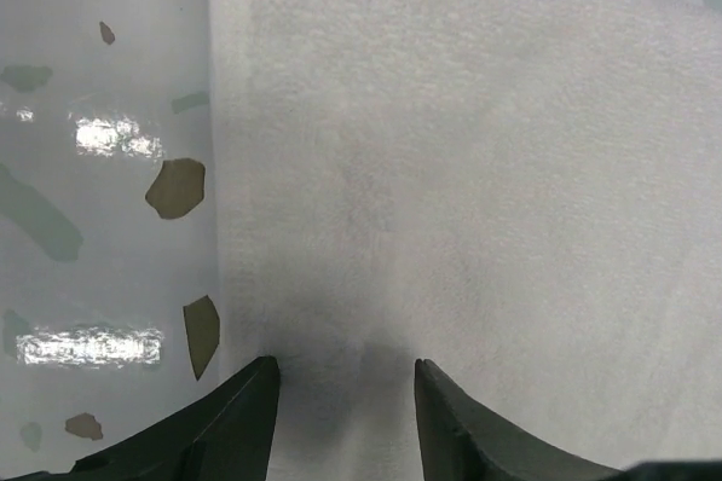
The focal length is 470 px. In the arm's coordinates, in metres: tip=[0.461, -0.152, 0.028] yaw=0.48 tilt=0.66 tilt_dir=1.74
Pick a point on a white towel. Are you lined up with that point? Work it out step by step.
White towel: at (496, 186)
Spot straight below the gripper: (337, 355)
Gap right in the picture ~ 0.054 m
Gap up in the picture ~ 0.056 m
Picture right, in the arm's axes = (cos(yaw), sin(yaw)) = (cos(0.48), sin(0.48)) = (0.887, 0.462)
Picture up, in the arm's axes = (-sin(yaw), cos(yaw)) = (-0.462, 0.887)
Move = gap right * picture right + gap up * picture up = 0.054 * (0.887, 0.462) + 0.056 * (-0.462, 0.887) = (0.022, 0.075) m
New position = tip + move = (0.461, -0.152) + (0.022, 0.075) = (0.483, -0.077) m
Distance to move = sqrt(0.022**2 + 0.075**2) = 0.078 m
Lined up (within 0.02 m)? 0.078 >= 0.02, so no
